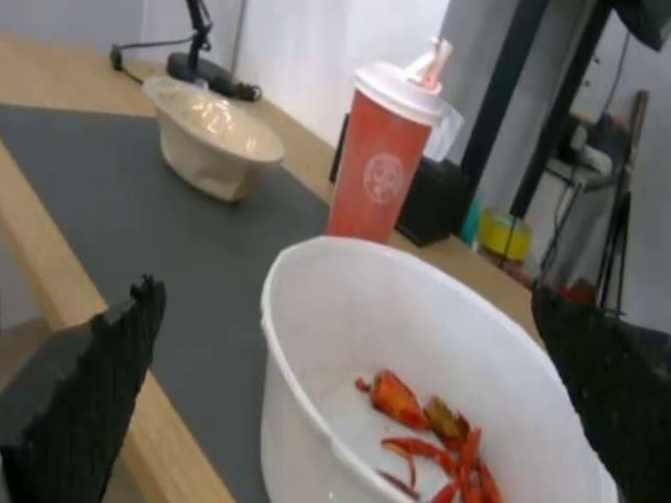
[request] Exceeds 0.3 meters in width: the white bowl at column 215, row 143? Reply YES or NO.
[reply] NO.
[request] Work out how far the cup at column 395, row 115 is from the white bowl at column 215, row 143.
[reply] Estimated: 0.226 meters.
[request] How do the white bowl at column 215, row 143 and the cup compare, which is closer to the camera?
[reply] Should be the cup.
